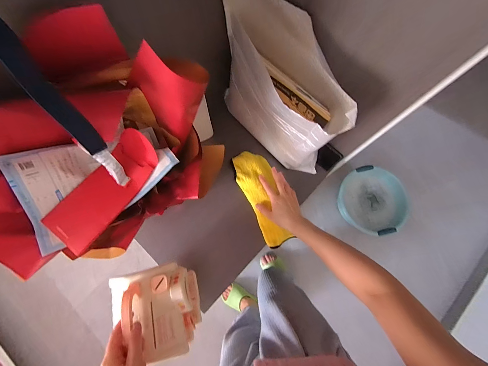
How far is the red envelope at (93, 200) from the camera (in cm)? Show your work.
Edge pixels: (149, 142), (60, 239)
True size ~ 22.8 cm
Apparent size = sqrt((149 - 60)**2 + (239 - 142)**2) = 132 px
Focal length ~ 230 px
Depth = focal length * true size / apparent size = 230 * 22.8 / 132 = 39.7 cm
